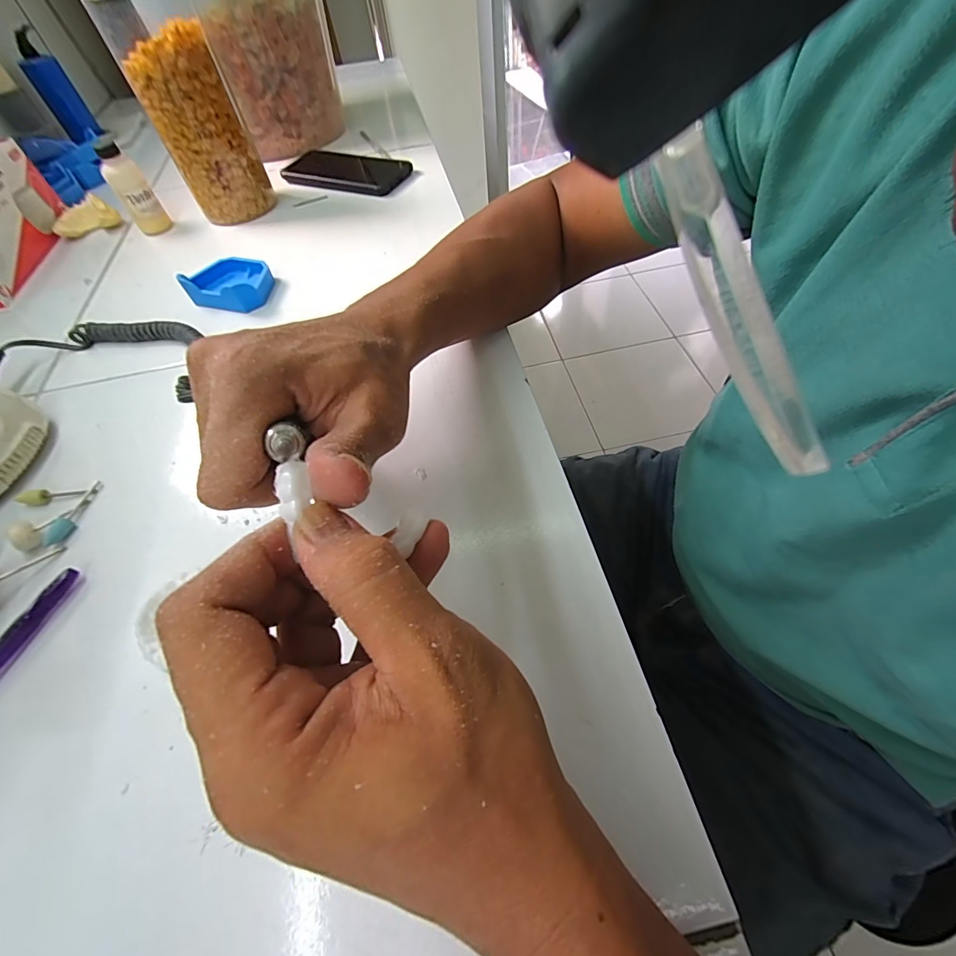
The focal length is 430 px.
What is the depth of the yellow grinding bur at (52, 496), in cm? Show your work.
Opposite edges: (14, 497), (81, 496)
Real size across the view ≈ 4.6 cm
Size in the image = √((81 − 14)² + (497 − 496)²) = 67 px
Distance from the camera = focal length × real size ÷ size in the image = 430 × 4.6 ÷ 67 = 29.5 cm
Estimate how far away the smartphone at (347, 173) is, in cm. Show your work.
Opposite edges: (287, 165), (406, 180)
Real size across the view ≈ 15.8 cm
Size in the image = √((406 − 287)² + (180 − 165)²) = 120 px
Distance from the camera = focal length × real size ÷ size in the image = 430 × 15.8 ÷ 120 = 56.6 cm
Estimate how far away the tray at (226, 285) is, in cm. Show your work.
Opposite edges: (176, 277), (273, 289)
Real size across the view ≈ 9.6 cm
Size in the image = √((273 − 176)² + (289 − 277)²) = 98 px
Distance from the camera = focal length × real size ÷ size in the image = 430 × 9.6 ÷ 98 = 42.1 cm
